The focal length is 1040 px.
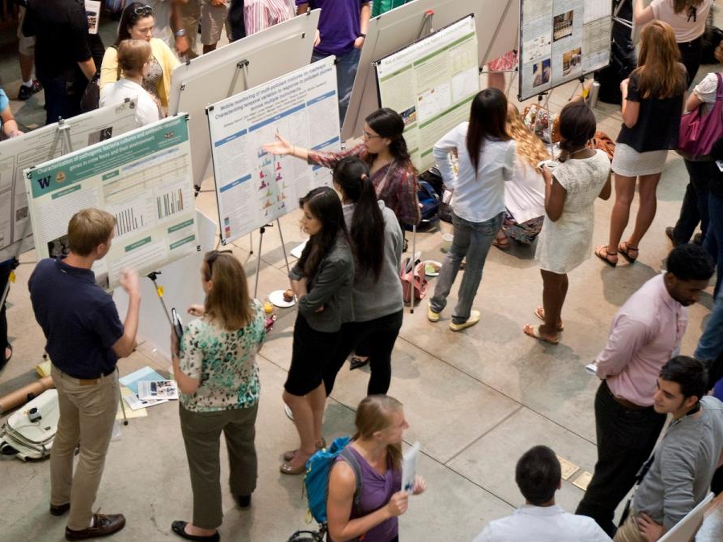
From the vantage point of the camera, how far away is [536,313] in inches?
267

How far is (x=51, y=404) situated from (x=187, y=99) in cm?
181

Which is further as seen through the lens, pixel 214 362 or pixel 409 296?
pixel 409 296

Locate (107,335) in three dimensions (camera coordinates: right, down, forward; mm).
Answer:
(-1067, 270, 4352)

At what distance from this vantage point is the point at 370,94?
22.5 ft

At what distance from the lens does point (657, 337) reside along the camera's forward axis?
448 centimetres

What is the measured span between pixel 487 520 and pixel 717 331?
1.99 metres

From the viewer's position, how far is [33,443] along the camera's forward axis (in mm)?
5334

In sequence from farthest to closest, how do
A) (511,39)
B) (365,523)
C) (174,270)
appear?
(511,39) → (174,270) → (365,523)

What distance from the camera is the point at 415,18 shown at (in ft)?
22.4

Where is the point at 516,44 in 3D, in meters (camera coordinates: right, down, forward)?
(1.21, -1.76, 8.05)

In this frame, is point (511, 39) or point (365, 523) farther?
point (511, 39)

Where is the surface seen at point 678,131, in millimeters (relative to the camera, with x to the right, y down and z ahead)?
(2092, -922, 6816)

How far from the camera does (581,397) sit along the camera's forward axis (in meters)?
6.14

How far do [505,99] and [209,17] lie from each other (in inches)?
154

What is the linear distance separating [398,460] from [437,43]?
3.51 m

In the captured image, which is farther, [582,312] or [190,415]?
[582,312]

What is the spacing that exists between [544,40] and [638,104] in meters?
1.20

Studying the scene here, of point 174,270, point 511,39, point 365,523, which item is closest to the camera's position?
point 365,523

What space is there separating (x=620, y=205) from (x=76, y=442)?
4.07 meters

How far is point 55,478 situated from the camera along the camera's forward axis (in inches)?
194

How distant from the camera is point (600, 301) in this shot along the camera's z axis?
23.1 ft

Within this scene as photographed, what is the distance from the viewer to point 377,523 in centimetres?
394
